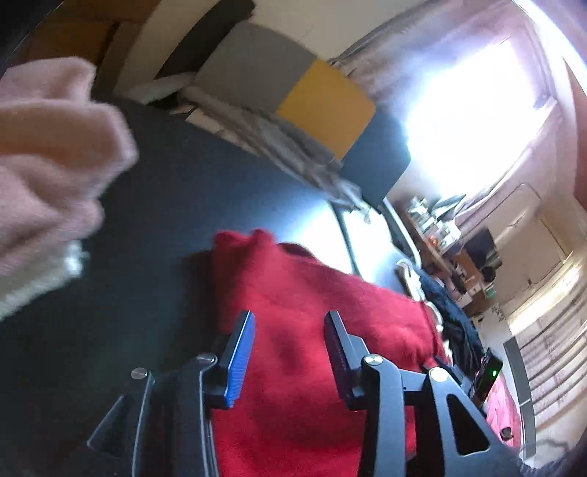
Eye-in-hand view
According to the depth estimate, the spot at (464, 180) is 134.2 cm from the camera.
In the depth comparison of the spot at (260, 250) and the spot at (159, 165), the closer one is the spot at (260, 250).
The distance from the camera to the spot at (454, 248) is 182.2 cm.
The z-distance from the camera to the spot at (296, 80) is 72.4 cm.
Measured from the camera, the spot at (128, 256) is 15.2 cm away.
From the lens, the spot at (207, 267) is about 19.9 cm away.
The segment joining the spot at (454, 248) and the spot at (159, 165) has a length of 241.9 cm.
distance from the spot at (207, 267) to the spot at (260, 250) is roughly 5.4 cm
